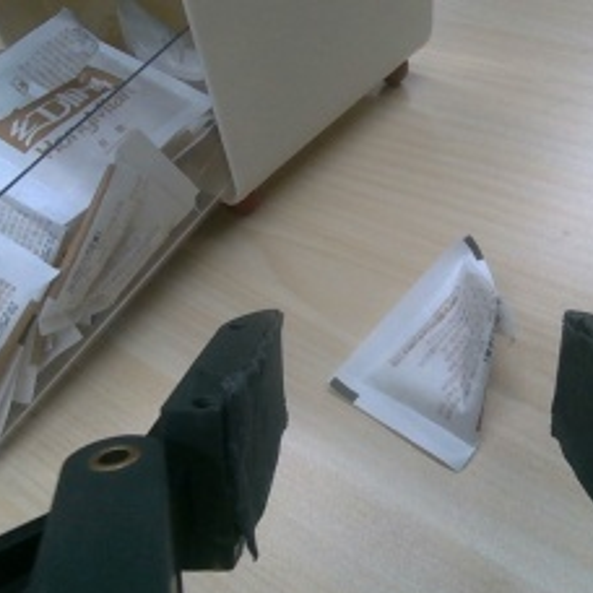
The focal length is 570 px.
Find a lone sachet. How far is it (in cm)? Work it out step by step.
Position in the image: (430, 355)
Endpoints: (391, 429), (502, 303)
Size in pixels = √((502 − 391)² + (429 − 303)²) = 168 px
Physical size ≈ 5.1 cm
Depth = focal length × physical size ÷ size in pixels = 570 × 5.1 ÷ 168 = 17.3 cm
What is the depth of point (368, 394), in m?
0.18
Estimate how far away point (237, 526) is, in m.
0.07
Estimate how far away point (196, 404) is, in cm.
7.2
